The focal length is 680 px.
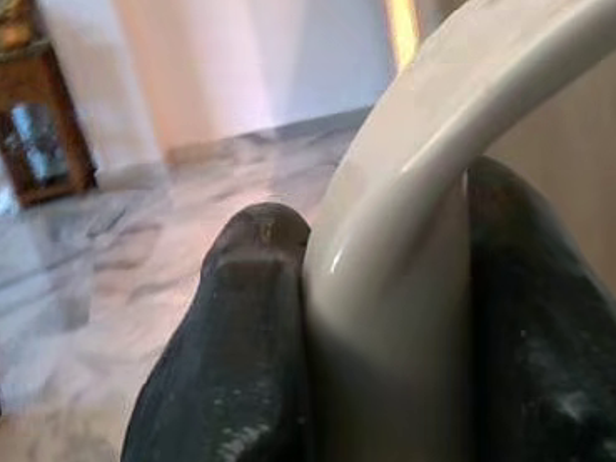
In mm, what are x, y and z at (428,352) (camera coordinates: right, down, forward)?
(12, 13, 69)

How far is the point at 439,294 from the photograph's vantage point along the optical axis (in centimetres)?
6.7

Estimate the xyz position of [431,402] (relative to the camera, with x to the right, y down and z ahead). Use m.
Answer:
(0.013, 0.018, 0.072)

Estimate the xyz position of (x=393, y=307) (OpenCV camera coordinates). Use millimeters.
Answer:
(8, 8, 67)

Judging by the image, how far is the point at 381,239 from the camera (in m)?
0.064

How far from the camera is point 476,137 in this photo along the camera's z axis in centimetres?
6.1

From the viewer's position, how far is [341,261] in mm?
68

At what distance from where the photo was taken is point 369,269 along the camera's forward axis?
0.216 feet

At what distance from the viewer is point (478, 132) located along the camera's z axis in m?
0.061

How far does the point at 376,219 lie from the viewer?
0.064 meters

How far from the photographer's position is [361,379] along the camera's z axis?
0.235 feet

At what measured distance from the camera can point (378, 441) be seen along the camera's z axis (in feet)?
0.247
